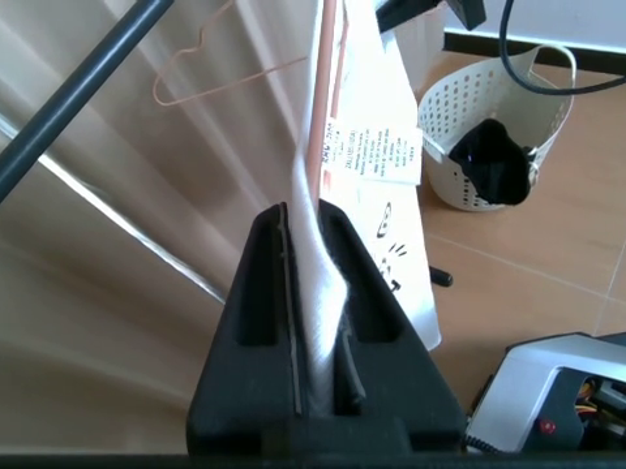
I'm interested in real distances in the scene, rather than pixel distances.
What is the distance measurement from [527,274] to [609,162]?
46.7cm

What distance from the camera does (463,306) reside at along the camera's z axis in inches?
52.28

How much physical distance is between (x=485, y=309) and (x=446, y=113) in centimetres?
63.5

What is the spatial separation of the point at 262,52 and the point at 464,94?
0.87 metres

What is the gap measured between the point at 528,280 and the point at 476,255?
6.24 inches

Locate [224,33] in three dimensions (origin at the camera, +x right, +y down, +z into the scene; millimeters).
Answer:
(-145, -329, 672)

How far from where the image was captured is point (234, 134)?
801mm

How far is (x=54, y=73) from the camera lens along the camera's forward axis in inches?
15.44

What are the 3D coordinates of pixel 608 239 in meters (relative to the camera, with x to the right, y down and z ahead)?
(0.861, 0.013, 1.330)

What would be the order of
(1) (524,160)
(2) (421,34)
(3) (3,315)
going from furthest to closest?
(2) (421,34)
(1) (524,160)
(3) (3,315)

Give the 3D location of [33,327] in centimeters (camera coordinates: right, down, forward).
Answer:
(-40.4, 13.5, 56.2)

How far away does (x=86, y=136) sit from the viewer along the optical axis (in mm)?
528

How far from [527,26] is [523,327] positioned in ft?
3.43

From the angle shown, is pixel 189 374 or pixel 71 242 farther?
pixel 189 374

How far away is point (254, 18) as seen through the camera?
2.355 ft

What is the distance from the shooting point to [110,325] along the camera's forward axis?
0.70 m

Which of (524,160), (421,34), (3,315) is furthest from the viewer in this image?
(421,34)

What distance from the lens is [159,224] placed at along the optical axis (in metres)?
0.71

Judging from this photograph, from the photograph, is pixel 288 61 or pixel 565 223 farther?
pixel 565 223

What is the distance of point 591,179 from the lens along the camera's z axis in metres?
1.42

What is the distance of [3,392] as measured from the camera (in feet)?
1.76

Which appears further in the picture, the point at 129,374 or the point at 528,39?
the point at 528,39

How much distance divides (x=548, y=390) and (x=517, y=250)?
49.3cm
